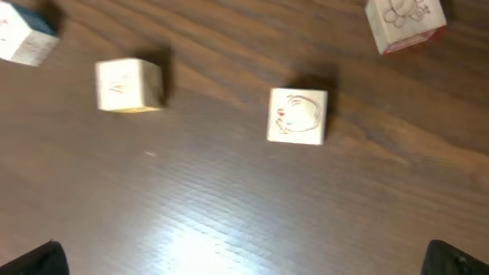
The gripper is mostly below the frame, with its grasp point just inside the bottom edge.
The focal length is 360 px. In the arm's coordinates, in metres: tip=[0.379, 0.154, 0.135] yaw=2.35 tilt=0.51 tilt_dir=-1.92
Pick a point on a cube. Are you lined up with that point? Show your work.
Cube: pixel (13, 30)
Spot straight below the gripper: (290, 201)
Error right in the image ≈ -0.185 m
Error up in the image ≈ 0.115 m
Image right, in the arm's axes = (cos(yaw), sin(yaw)) = (cos(2.35), sin(2.35)) = (-0.703, 0.711)
Image up, in the arm's axes = (-sin(yaw), cos(yaw)) = (-0.711, -0.703)
Move = error right × image right + error up × image up = -0.185 × (-0.703, 0.711) + 0.115 × (-0.711, -0.703) = (0.048, -0.212) m
Target = tip + move = (0.379, 0.154) + (0.048, -0.212) = (0.427, -0.058) m
Distance to move = √(0.048² + (-0.212)²) = 0.217 m
Lined up (within 0.02 m)? 0.217 ≥ 0.02, so no
